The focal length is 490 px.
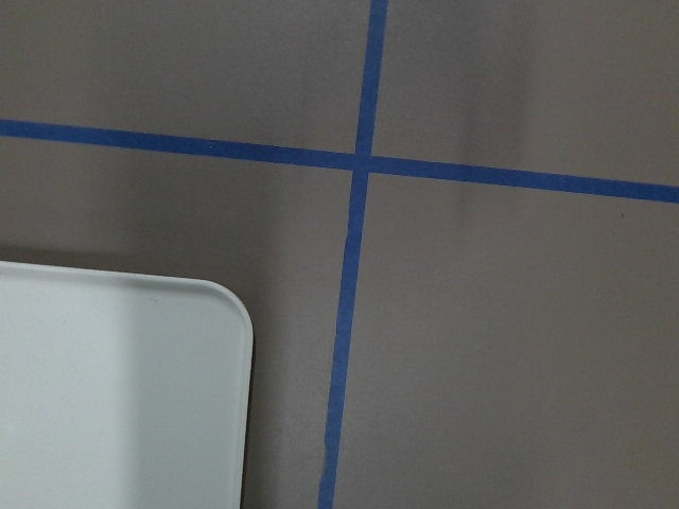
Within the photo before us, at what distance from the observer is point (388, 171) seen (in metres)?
0.30

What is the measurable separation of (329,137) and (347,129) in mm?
12

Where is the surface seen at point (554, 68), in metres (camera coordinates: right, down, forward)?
(0.129, -0.111, 0.294)

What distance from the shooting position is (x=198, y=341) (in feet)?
1.02

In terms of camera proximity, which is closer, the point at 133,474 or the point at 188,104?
the point at 188,104

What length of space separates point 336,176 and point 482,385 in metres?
0.16

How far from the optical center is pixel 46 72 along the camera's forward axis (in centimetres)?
29.5

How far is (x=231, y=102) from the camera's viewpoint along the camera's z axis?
11.67 inches

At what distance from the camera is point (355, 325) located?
1.021 feet

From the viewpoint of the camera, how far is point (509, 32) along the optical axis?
292 mm

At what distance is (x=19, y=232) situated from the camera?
0.30 metres

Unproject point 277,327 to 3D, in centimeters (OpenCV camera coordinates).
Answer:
(-4.0, 4.7, 31.1)

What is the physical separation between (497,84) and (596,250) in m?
0.12

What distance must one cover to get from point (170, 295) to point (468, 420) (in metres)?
0.21

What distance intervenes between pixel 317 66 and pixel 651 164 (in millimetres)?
213

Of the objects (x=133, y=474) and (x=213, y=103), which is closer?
(x=213, y=103)

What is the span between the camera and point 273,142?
299 millimetres

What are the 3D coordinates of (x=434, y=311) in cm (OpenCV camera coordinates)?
(6.0, 3.7, 31.0)

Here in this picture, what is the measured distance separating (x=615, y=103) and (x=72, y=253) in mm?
347

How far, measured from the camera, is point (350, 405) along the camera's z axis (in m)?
0.32

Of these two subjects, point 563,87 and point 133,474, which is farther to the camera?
point 133,474
